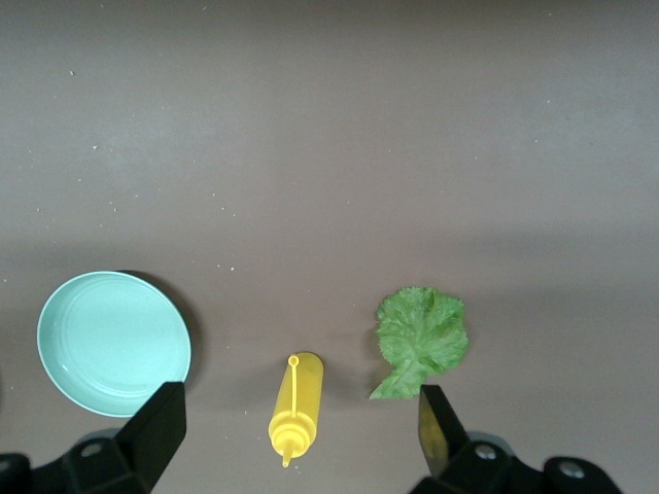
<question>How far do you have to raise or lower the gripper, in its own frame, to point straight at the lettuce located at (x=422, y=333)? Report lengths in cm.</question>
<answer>Down by 8.6 cm.</answer>
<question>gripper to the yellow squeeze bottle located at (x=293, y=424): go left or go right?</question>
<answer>Left.</answer>
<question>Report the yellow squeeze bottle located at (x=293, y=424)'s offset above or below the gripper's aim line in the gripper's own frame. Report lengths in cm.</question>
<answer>Down by 13.3 cm.</answer>
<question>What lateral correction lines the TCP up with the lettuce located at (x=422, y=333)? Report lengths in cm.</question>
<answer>Right by 12.8 cm.</answer>
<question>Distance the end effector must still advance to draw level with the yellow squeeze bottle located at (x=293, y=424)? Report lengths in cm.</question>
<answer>~20.3 cm.</answer>
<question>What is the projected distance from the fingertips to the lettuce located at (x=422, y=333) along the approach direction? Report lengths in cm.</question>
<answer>~32.9 cm.</answer>
